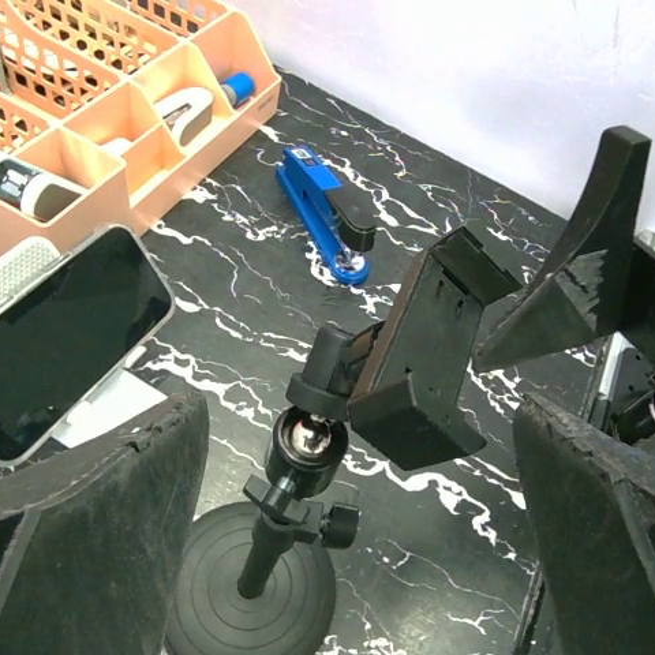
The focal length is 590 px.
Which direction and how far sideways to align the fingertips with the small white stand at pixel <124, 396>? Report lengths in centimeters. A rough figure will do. Best guess: 17 centimetres left.
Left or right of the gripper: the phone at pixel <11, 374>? Left for the phone at pixel <11, 374>.
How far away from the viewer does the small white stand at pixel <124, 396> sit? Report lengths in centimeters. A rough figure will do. Somewhere near 42 centimetres.
